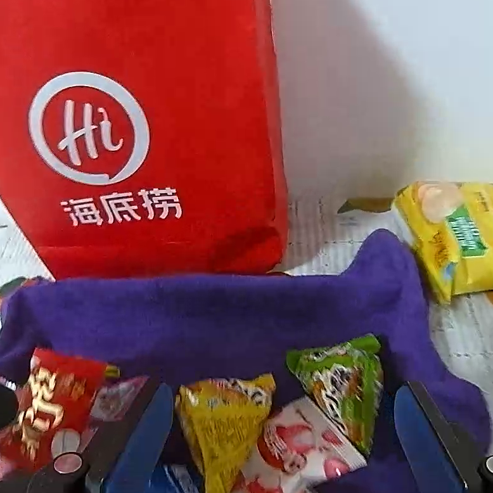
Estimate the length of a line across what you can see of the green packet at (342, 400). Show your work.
Real size ≈ 5.9 cm
Edge pixels: (331, 346), (351, 442)
Apparent size = √((351 − 331)² + (442 − 346)²) = 98 px
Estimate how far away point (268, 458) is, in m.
0.211
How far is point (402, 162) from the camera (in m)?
0.366
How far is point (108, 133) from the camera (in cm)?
20.8
